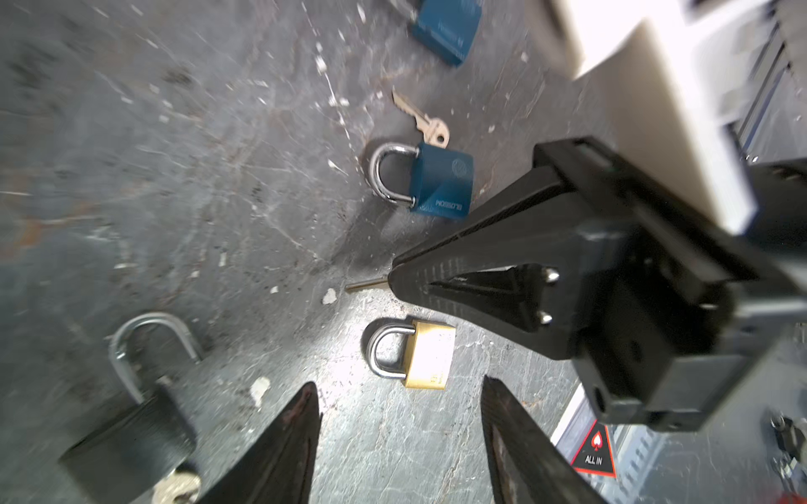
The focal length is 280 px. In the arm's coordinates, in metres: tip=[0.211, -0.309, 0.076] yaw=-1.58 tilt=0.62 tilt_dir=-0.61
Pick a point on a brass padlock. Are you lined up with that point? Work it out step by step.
Brass padlock: at (430, 354)
Going straight down, the gripper lands at: (355, 342)
Offset right in the picture ~ 0.042 m
Offset up in the picture ~ -0.010 m
Picture right, in the arm's axes = (cos(yaw), sin(yaw)) = (cos(-1.58), sin(-1.58)) = (-0.009, -1.000)
Picture up, in the arm's axes = (-sin(yaw), cos(yaw)) = (1.000, -0.009)
Move = offset right * picture right + offset up * picture up = 0.042 * (-0.009, -1.000) + (-0.010) * (1.000, -0.009) = (-0.010, -0.042) m
New position = tip + move = (0.211, -0.309) + (-0.010, -0.042) = (0.201, -0.351) m
Distance to move = sqrt((-0.010)**2 + (-0.042)**2) = 0.043 m
Lined up (within 0.02 m)? 0.043 >= 0.02, so no
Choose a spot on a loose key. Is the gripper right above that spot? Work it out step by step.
Loose key: at (421, 120)
Going straight down, the gripper lands at: (355, 342)
Offset right in the picture ~ 0.038 m
Offset up in the picture ~ 0.119 m
Picture right, in the arm's axes = (cos(yaw), sin(yaw)) = (cos(-1.58), sin(-1.58)) = (-0.009, -1.000)
Picture up, in the arm's axes = (-sin(yaw), cos(yaw)) = (1.000, -0.009)
Move = offset right * picture right + offset up * picture up = 0.038 * (-0.009, -1.000) + 0.119 * (1.000, -0.009) = (0.119, -0.039) m
New position = tip + move = (0.211, -0.309) + (0.119, -0.039) = (0.330, -0.348) m
Distance to move = sqrt(0.119**2 + (-0.039)**2) = 0.125 m
Lined up (within 0.02 m)? 0.125 >= 0.02, so no
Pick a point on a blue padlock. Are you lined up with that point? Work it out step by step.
Blue padlock: at (440, 183)
Going straight down, the gripper lands at: (355, 342)
Offset right in the picture ~ 0.044 m
Offset up in the picture ~ 0.082 m
Picture right, in the arm's axes = (cos(yaw), sin(yaw)) = (cos(-1.58), sin(-1.58)) = (-0.009, -1.000)
Picture up, in the arm's axes = (-sin(yaw), cos(yaw)) = (1.000, -0.009)
Move = offset right * picture right + offset up * picture up = 0.044 * (-0.009, -1.000) + 0.082 * (1.000, -0.009) = (0.082, -0.045) m
New position = tip + move = (0.211, -0.309) + (0.082, -0.045) = (0.293, -0.354) m
Distance to move = sqrt(0.082**2 + (-0.045)**2) = 0.094 m
Lined up (within 0.02 m)? 0.094 >= 0.02, so no
